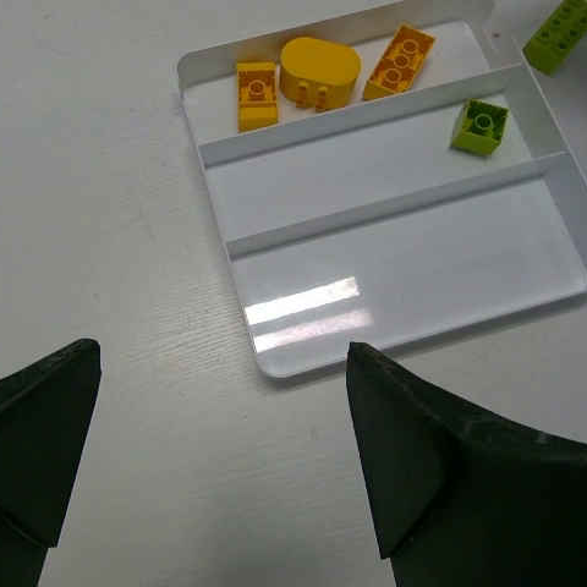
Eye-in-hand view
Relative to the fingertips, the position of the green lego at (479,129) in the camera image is higher.
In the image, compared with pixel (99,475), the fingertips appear higher.
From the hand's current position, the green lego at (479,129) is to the right.
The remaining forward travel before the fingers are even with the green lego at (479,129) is 25.3cm.
